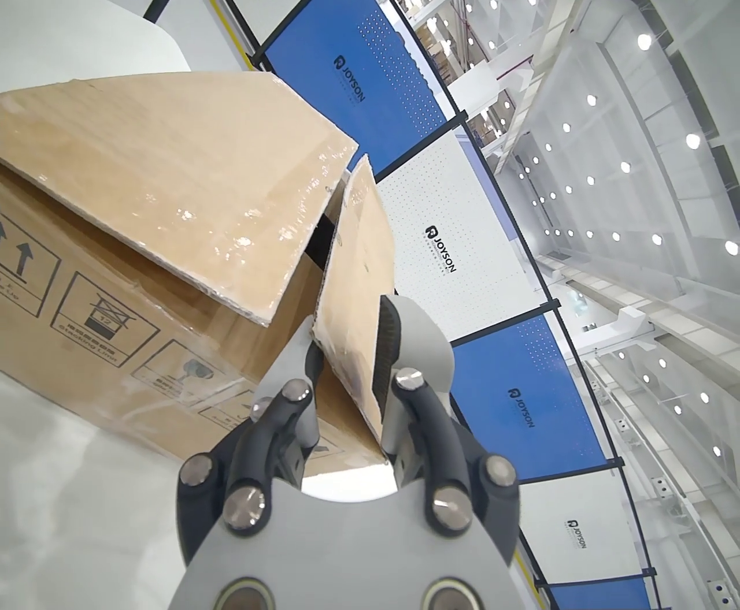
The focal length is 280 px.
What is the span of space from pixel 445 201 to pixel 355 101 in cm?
108.9

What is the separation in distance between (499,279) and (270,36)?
2.771 meters

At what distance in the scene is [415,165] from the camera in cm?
215.8

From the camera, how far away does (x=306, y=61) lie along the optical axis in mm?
2219

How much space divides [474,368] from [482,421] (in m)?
0.533

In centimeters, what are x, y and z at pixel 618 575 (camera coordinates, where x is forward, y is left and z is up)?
(230.7, -242.9, -264.7)

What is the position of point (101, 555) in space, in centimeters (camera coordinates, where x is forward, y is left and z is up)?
(15.3, 16.6, -16.1)

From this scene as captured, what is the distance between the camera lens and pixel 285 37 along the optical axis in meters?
2.209

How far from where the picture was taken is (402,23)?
1.901m

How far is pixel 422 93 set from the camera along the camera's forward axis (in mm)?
2004

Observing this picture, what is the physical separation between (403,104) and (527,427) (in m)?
2.839

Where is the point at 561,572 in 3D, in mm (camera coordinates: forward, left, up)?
(2534, -1972, -2737)

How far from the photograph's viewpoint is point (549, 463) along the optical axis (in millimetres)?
2371

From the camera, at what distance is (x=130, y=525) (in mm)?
173

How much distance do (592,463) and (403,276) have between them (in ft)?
7.363

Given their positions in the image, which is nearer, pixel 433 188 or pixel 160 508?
pixel 160 508

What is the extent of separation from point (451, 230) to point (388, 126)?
963mm

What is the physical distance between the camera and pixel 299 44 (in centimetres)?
219.4

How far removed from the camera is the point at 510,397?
7.737 feet

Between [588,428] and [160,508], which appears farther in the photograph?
[588,428]
